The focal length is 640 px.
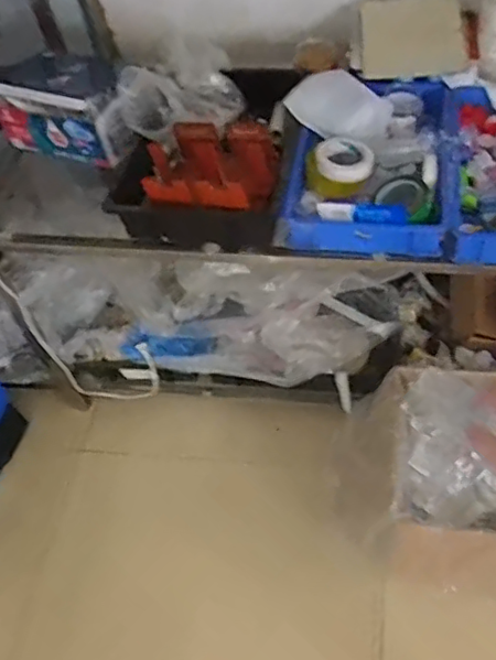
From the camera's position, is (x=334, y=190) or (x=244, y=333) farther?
(x=244, y=333)

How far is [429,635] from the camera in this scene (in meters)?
1.25

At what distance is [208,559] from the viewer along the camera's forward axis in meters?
1.32

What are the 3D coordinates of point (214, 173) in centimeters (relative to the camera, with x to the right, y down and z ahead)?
(-5.4, -26.3, 109.1)

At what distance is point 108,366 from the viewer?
1.53 m

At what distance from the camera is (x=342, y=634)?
1281 mm

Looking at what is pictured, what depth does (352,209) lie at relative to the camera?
1.03 m

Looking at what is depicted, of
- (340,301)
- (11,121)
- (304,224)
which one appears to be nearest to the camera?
(304,224)

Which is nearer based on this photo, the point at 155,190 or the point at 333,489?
the point at 155,190

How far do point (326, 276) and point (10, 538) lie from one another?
1.03 metres

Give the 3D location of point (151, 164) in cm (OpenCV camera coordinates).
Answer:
(-17.1, -29.8, 118.4)

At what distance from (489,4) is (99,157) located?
0.82 metres

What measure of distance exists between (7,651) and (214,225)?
0.96 meters

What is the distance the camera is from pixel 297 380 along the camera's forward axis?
1413 millimetres

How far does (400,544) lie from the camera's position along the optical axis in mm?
1282

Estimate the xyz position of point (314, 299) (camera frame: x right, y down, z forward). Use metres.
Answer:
(0.154, -0.070, 1.444)

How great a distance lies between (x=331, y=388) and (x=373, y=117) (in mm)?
600

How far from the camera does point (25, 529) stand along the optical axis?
5.422ft

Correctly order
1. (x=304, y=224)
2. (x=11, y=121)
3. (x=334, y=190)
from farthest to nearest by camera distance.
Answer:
(x=11, y=121), (x=334, y=190), (x=304, y=224)

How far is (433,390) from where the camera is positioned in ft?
4.16

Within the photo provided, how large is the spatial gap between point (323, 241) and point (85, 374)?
29.49 inches

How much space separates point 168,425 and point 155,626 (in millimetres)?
552

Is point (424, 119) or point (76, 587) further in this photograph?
point (76, 587)
